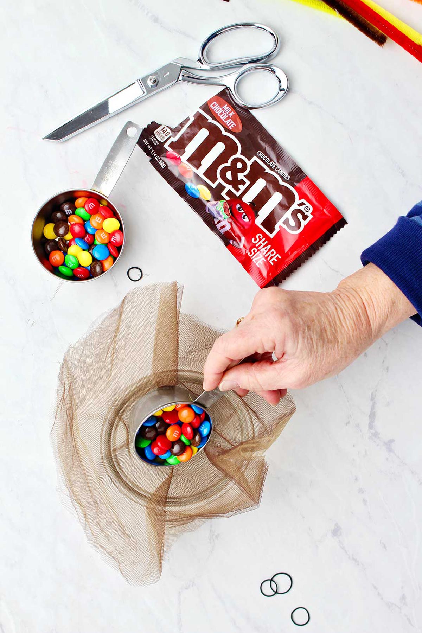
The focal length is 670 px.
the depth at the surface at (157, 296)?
23.4 in
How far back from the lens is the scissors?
24.0 in
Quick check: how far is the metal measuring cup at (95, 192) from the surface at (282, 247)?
6.9 in
